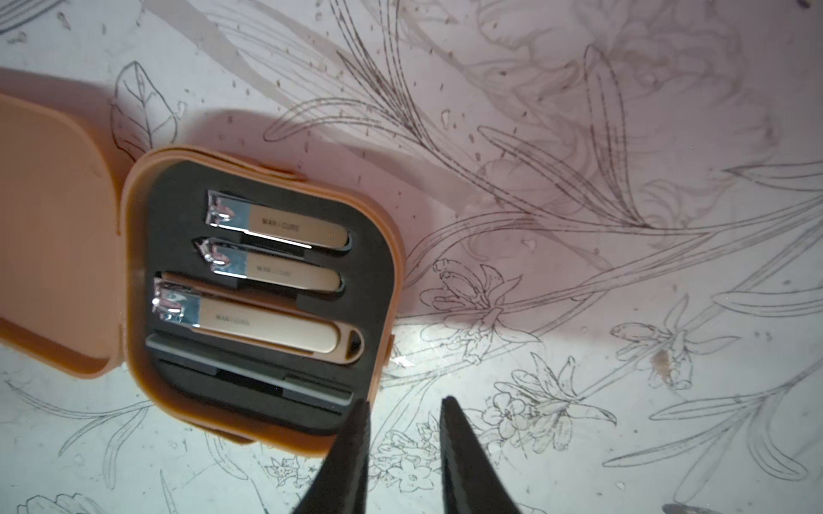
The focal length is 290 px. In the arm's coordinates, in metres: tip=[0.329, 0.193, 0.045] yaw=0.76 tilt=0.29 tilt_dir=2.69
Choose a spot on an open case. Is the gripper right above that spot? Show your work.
Open case: pixel (393, 267)
Where the gripper would land: (414, 357)
Offset right in the image ≈ -0.007 m
Offset up in the image ≈ 0.042 m
Image right, in the arm's axes = (cos(yaw), sin(yaw)) = (cos(0.76), sin(0.76)) = (0.725, 0.689)
Image up, in the arm's axes = (-sin(yaw), cos(yaw)) = (-0.689, 0.725)
Move = offset right × image right + offset up × image up = -0.007 × (0.725, 0.689) + 0.042 × (-0.689, 0.725) = (-0.034, 0.026) m
New position = tip + move = (0.329, 0.193) + (-0.034, 0.026) = (0.295, 0.219) m
Distance to move = √((-0.034)² + 0.026²) = 0.043 m
Lined up (within 0.02 m)? 0.043 ≥ 0.02, so no
